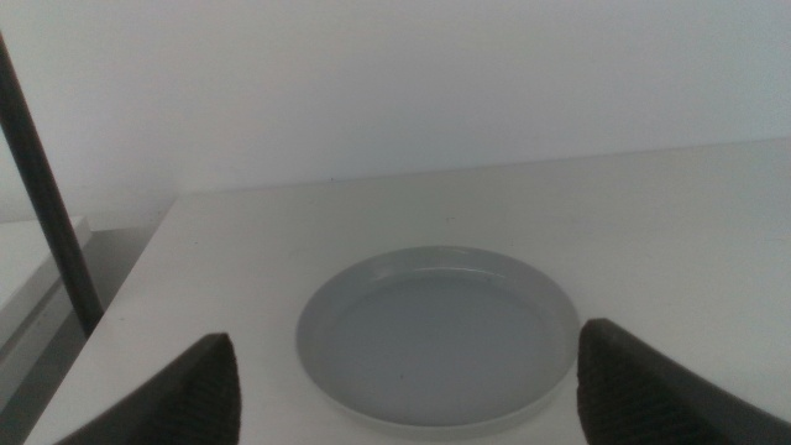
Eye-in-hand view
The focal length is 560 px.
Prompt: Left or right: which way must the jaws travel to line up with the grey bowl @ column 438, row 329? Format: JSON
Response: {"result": "right"}

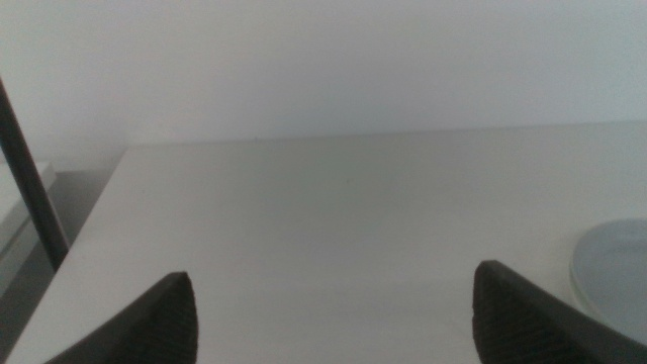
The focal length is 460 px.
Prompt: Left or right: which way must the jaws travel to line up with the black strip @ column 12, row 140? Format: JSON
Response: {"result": "left"}

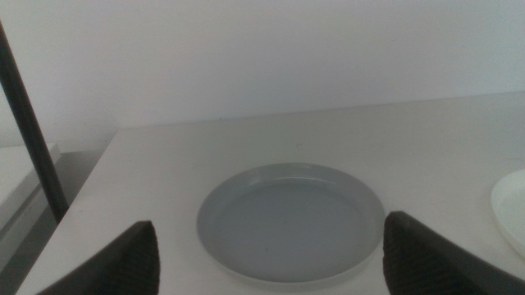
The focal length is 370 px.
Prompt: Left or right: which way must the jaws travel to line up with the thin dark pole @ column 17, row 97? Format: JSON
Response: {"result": "left"}

